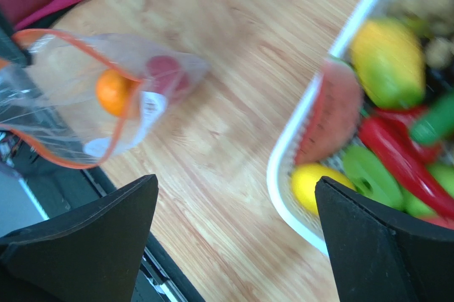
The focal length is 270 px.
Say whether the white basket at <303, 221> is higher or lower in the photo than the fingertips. lower
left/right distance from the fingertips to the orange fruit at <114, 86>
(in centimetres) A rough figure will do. 18 left
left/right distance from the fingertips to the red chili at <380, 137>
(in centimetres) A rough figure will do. 16 right
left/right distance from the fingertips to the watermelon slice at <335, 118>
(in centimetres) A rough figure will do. 12 right
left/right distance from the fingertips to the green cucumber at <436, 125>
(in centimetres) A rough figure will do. 19 right
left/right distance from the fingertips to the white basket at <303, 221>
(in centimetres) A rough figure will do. 8 right
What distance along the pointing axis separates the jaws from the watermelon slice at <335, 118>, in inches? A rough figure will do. 6
